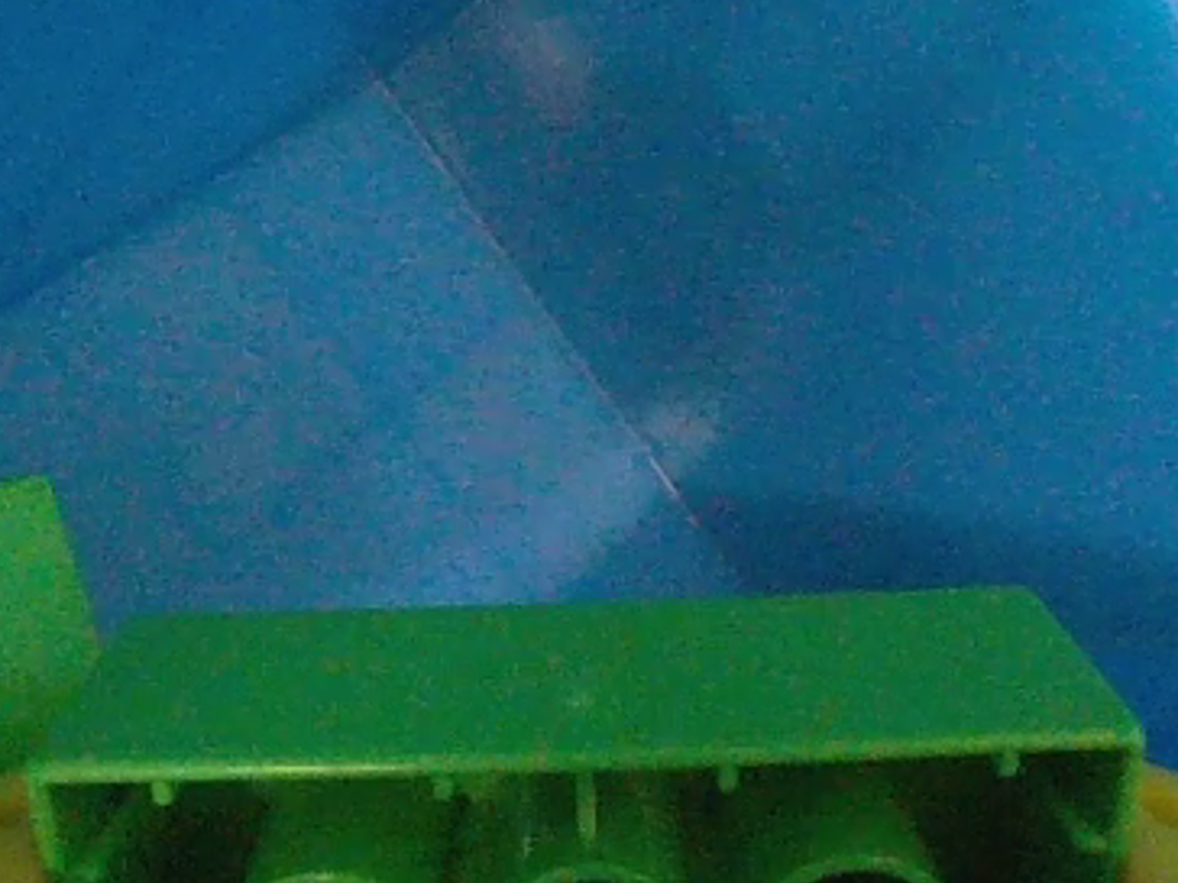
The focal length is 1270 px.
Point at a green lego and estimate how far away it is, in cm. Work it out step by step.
Location: (742, 855)
Endpoints: (43, 852), (1121, 852)
Size in the image = 1121 − 43 = 1078 px
Real size ≈ 6.1 cm
Depth = focal length × real size / size in the image = 1270 × 6.1 / 1078 = 7.2 cm
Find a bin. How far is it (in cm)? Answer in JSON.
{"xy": [467, 82], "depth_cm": 18.8}
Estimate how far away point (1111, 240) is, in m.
0.145
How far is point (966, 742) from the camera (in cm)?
7.0
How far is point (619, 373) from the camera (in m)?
0.205
